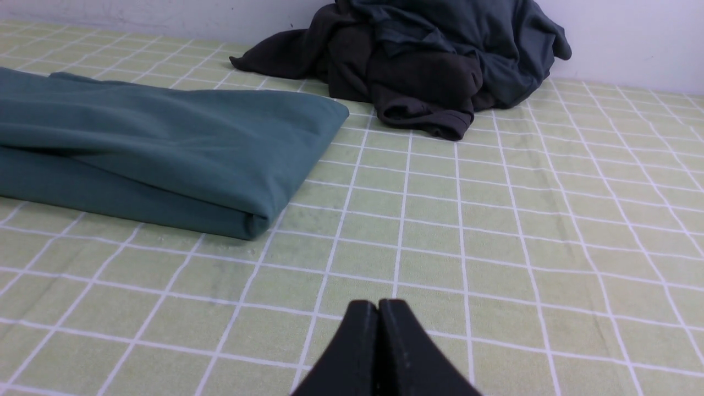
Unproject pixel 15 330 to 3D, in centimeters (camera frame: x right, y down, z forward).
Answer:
(-20.6, 7.3, 29.7)

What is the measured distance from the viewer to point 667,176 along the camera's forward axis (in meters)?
0.52

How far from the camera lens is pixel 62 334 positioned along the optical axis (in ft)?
0.97

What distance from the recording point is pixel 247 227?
37.3 cm

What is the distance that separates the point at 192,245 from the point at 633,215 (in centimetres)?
37.9

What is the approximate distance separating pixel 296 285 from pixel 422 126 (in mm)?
293

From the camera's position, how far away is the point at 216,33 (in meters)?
0.77

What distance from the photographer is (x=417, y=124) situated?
57.1 centimetres

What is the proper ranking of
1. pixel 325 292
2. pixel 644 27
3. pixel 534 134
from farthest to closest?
pixel 644 27
pixel 534 134
pixel 325 292

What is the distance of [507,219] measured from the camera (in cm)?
43.2

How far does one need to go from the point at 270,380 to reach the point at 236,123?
0.25m

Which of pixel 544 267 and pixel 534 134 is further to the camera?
pixel 534 134

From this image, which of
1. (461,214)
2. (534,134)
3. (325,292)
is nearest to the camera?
(325,292)

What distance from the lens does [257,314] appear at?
0.32 m

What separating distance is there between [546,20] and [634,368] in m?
0.51

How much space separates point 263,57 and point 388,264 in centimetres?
41.3

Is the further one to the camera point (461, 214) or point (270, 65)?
point (270, 65)

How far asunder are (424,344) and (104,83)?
0.58 m

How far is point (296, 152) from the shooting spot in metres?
0.45

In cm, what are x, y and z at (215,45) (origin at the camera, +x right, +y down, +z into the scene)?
(-21.5, -23.8, 73.5)

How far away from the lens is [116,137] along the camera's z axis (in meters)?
0.39

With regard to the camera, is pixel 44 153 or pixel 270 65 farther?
pixel 270 65

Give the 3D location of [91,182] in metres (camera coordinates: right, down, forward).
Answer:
(-0.205, -0.019, 0.379)
